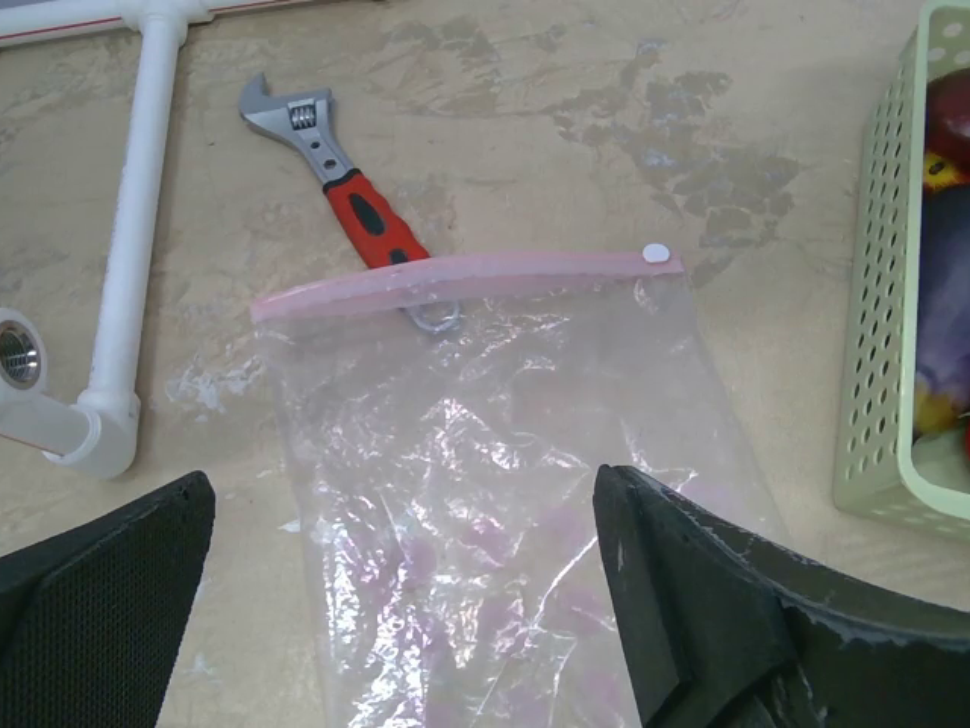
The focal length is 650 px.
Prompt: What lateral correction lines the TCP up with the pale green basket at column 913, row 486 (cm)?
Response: 19.9 right

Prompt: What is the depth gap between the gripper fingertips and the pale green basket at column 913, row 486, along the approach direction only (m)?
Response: 0.059

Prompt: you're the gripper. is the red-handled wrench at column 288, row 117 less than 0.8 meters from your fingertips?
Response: Yes

